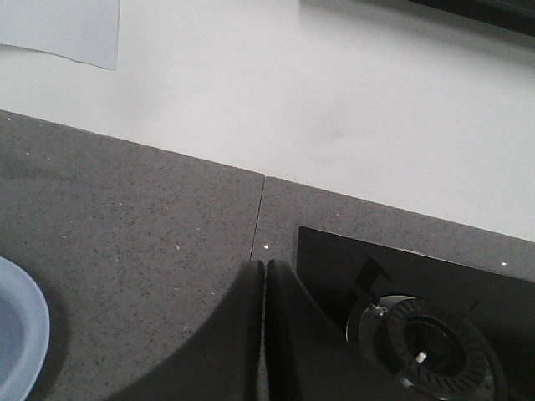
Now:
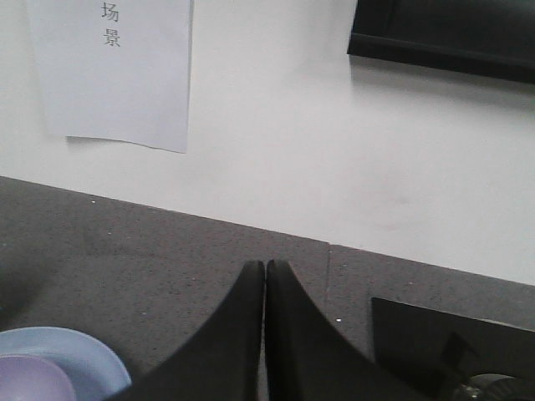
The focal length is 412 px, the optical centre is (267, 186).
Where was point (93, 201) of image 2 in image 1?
[8, 119]
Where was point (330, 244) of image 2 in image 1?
[265, 176]
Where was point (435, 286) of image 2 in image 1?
[360, 218]
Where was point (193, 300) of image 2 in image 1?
[119, 225]
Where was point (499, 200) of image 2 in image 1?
[425, 139]
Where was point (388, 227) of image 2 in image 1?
[321, 161]
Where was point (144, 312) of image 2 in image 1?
[64, 235]
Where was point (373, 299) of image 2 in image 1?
[300, 228]
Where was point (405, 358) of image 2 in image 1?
[324, 281]
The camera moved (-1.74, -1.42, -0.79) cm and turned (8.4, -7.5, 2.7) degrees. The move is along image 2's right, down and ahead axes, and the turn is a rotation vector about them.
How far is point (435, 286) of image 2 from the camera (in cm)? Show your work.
Match in image 1: (360, 218)
Lens distortion: small
Corrected for the turn = (360, 218) rotated by (-8.4, 7.5, -2.7) degrees = (425, 276)
Parallax in x = 425 - 435 = -10 px
Pixels from centre = 425 - 267 = 158 px
Depth = (focal length × move right - pixels from centre × move ahead) / parallax = (412 × (-1.74) - 158 × (-0.79)) / (-10) = (-716.88 - (-124.82)) / (-10) = -592.06 / (-10) = 59.2 cm
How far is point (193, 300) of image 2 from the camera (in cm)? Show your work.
Match in image 1: (119, 225)
Lens distortion: small
Corrected for the turn = (119, 225) rotated by (-8.4, 7.5, -2.7) degrees = (178, 290)
Parallax in x = 178 - 193 = -15 px
Pixels from centre = 178 - 267 = -89 px
Depth = (focal length × move right - pixels from centre × move ahead) / parallax = (412 × (-1.74) - (-89) × (-0.79)) / (-15) = (-716.88 - 70.31) / (-15) = -787.19 / (-15) = 52.5 cm
